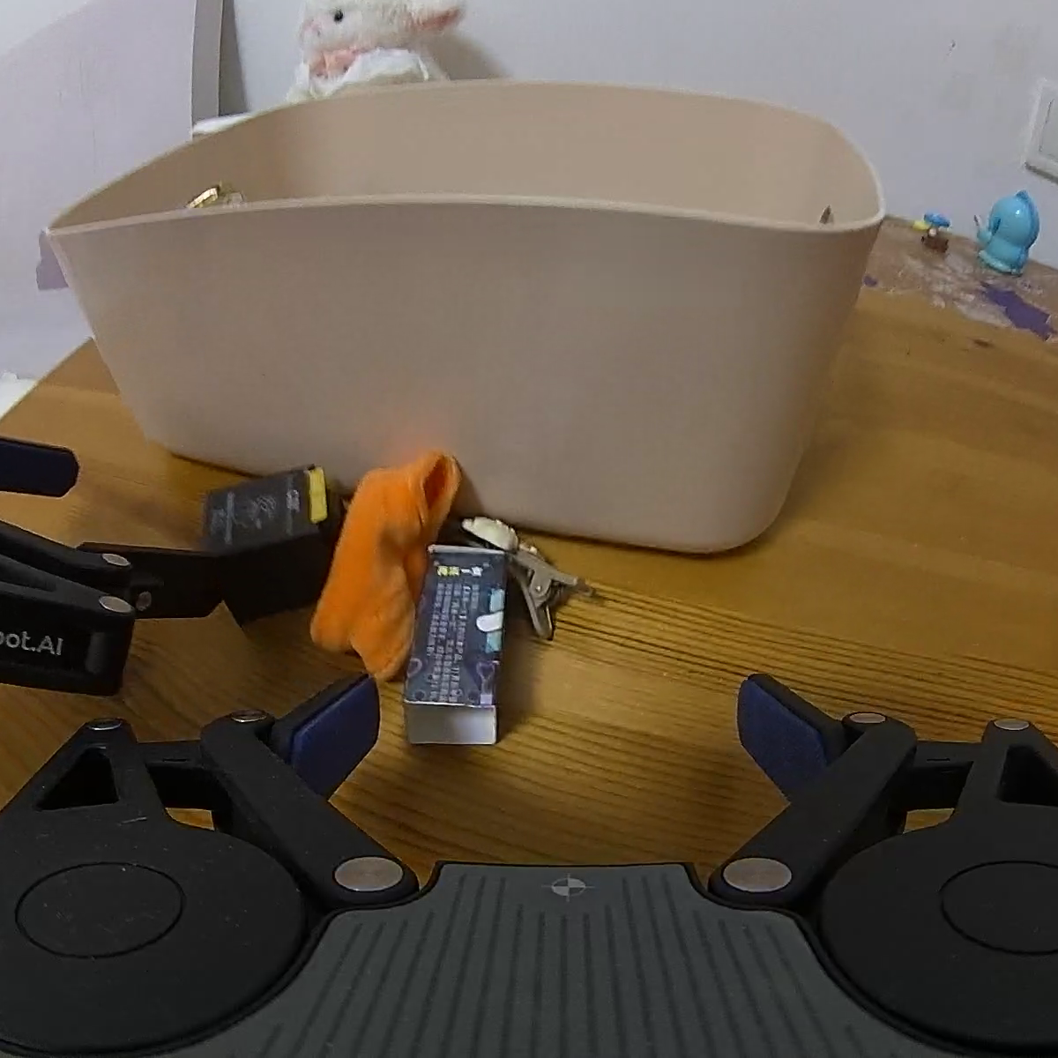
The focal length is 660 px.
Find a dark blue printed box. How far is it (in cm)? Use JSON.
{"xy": [458, 652], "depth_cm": 16.7}
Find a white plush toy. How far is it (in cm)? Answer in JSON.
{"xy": [373, 27], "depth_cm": 40.4}
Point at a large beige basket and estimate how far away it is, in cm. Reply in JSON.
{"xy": [473, 352], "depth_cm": 16.3}
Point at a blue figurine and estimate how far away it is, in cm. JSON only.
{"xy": [1009, 233], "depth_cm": 41.2}
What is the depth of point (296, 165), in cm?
31.4
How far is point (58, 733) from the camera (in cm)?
16.7
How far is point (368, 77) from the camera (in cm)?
40.9
